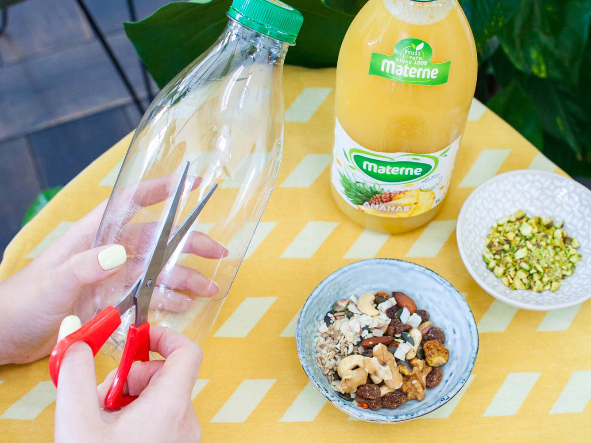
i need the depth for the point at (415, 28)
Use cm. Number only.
48.1
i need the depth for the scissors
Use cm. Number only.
48.3
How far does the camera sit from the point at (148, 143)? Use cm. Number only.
58.4
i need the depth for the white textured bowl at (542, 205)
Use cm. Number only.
59.1
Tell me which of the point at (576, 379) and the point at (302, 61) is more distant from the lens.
point at (302, 61)
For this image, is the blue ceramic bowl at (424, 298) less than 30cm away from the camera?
No.
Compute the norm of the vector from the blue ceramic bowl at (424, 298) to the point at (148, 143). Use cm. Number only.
23.9
